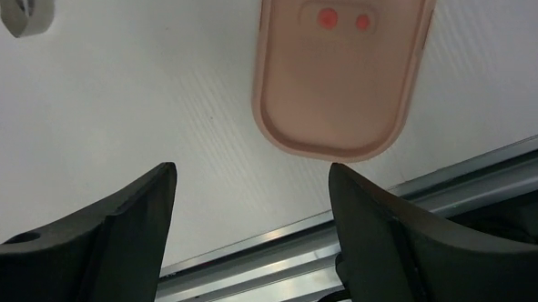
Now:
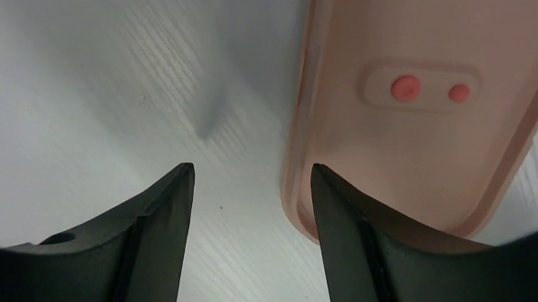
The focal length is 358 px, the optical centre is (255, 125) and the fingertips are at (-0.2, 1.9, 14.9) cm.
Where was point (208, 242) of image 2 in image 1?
[201, 148]
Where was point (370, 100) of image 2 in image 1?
[305, 27]
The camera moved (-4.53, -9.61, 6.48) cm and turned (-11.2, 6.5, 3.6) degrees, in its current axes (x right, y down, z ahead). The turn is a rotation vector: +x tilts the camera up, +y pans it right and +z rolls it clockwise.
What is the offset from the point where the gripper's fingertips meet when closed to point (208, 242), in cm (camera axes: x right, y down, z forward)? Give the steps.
In image 1: (201, 148)
Lens distortion: small
With the camera's turn undone = (201, 148) rotated by (11.2, -6.5, -3.6) degrees = (157, 82)
Shift in y = 82 - 242 = -160 px
Pixels from centre = 82 - 125 = -43 px
Depth = (focal length * move down - pixels from centre * move ahead) / shift = (358 * (-9.61) - (-43) * 6.48) / (-160) = (-3440.38 - (-278.64)) / (-160) = -3161.74 / (-160) = 19.8 cm
Right of the camera = (x - centre x) * depth / focal length = (208 - 255) * 19.8 / 358 = -2.6 cm
Down from the camera = (y - centre y) * depth / focal length = (242 - 125) * 19.8 / 358 = 6.5 cm
Offset = (right, down, depth) - fingertips = (-2.6, 6.5, 19.8) - (-0.2, 1.9, 14.9) = (-2.4, 4.6, 4.9) cm
Between the fingers? no
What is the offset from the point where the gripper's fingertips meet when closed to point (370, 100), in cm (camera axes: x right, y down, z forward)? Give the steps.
In image 1: (305, 27)
Lens distortion: small
With the camera's turn undone = (305, 27) rotated by (11.2, -6.5, -3.6) degrees = (257, -54)
Shift in y = -54 - 100 = -154 px
Pixels from centre = -54 - 125 = -179 px
Depth = (focal length * move down - pixels from centre * move ahead) / shift = (358 * (-9.61) - (-179) * 6.48) / (-154) = (-3440.38 - (-1159.92)) / (-154) = -2280.46 / (-154) = 14.8 cm
Right of the camera = (x - centre x) * depth / focal length = (370 - 255) * 14.8 / 358 = 4.8 cm
Down from the camera = (y - centre y) * depth / focal length = (100 - 125) * 14.8 / 358 = -1.0 cm
Offset = (right, down, depth) - fingertips = (4.8, -1.0, 14.8) - (-0.2, 1.9, 14.9) = (5.0, -2.9, -0.1) cm
Between the fingers? no
